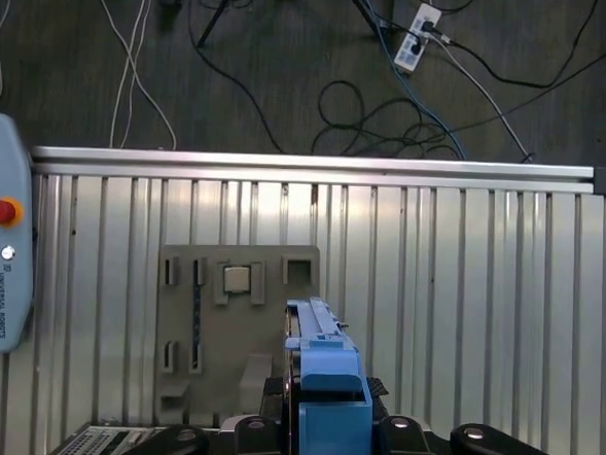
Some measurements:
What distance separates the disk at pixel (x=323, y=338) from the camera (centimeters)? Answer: approx. 14.3 centimeters
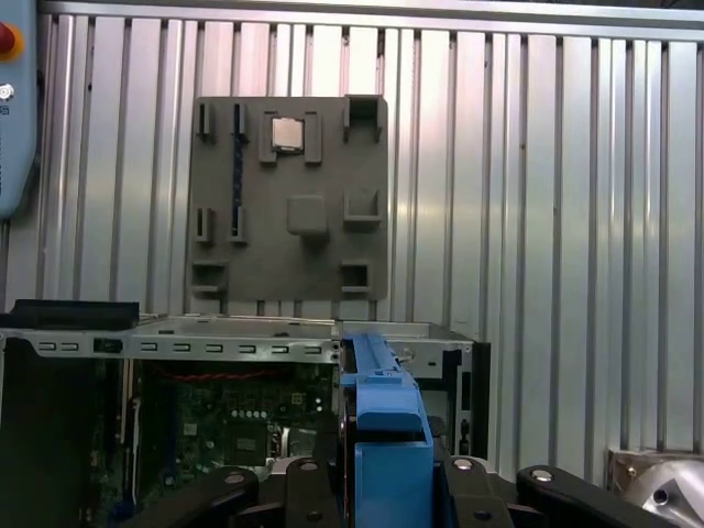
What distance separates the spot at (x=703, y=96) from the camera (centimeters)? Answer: approx. 48.5 centimeters
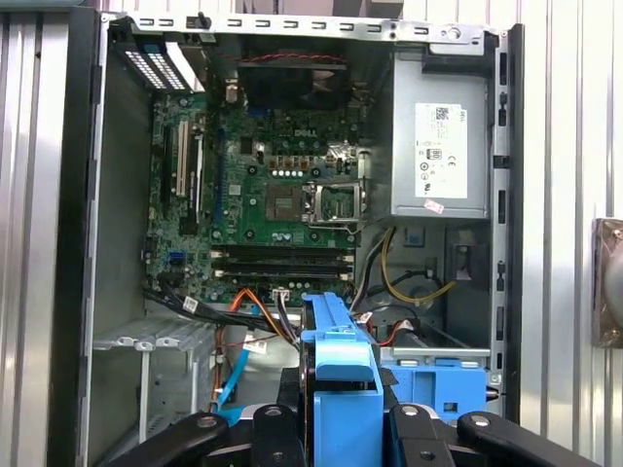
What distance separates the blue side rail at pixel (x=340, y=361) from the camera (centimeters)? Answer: approx. 12.3 centimeters
